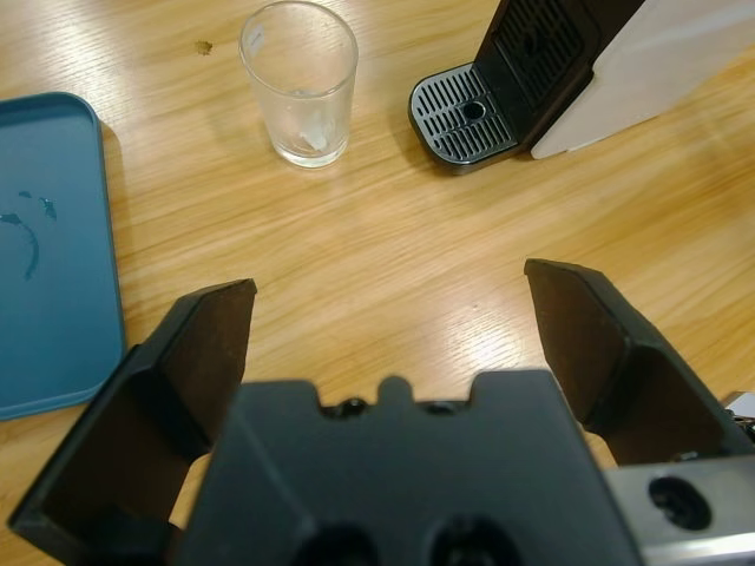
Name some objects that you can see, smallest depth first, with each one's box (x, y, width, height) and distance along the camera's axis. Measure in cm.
1. black and white coffee machine: [409, 0, 346, 173], 24.5 cm
2. blue tray: [0, 93, 125, 327], 24.6 cm
3. clear glass cup: [239, 0, 120, 167], 27.3 cm

